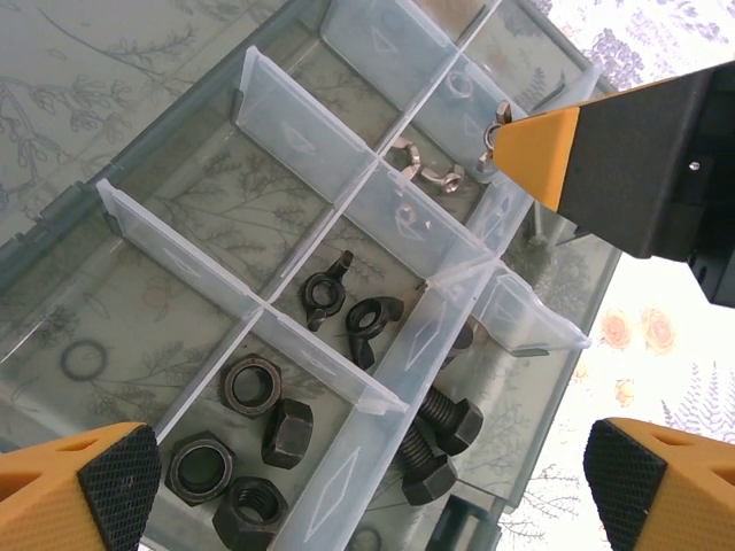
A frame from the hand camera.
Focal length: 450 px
[INFO] the translucent organiser box at (301, 150) depth: 202 mm
[INFO] the silver wing nut at (496, 127) depth estimate: 195 mm
[INFO] the spot at (604, 131) or the spot at (93, 309) in front: The spot at (604, 131)
[INFO] the spot at (679, 177) distance from lens: 144 mm
[INFO] Distance (the spot at (604, 131), the silver wing nut at (496, 127)): 54 mm
[INFO] est. distance the translucent organiser box at (301, 150) to the spot at (395, 186): 49 mm
[INFO] nearest pick (the spot at (605, 336), the spot at (76, 171)): The spot at (76, 171)
[INFO] the spot at (395, 186) range from camera: 183 mm
